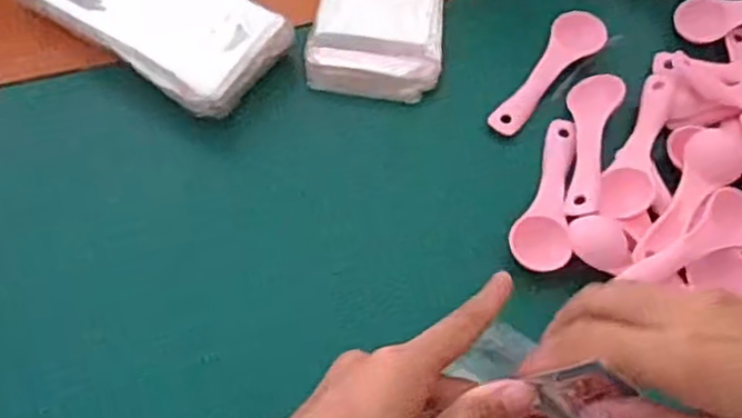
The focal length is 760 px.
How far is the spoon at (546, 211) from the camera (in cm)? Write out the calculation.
Opposite edges: (550, 122), (545, 275)
Physical size parallel to the image plane ~ 9.4 cm
Apparent size = sqrt((550 - 545)**2 + (275 - 122)**2) = 153 px
Depth = focal length * physical size / apparent size = 760 * 9.4 / 153 = 46.7 cm
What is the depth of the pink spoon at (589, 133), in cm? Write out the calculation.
Opposite edges: (605, 73), (568, 217)
Physical size parallel to the image plane ~ 9.3 cm
Apparent size = sqrt((605 - 568)**2 + (217 - 73)**2) = 149 px
Depth = focal length * physical size / apparent size = 760 * 9.3 / 149 = 47.4 cm
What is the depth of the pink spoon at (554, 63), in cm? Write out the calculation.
Opposite edges: (487, 125), (598, 17)
Physical size parallel to the image plane ~ 10.5 cm
Apparent size = sqrt((598 - 487)**2 + (125 - 17)**2) = 155 px
Depth = focal length * physical size / apparent size = 760 * 10.5 / 155 = 51.5 cm
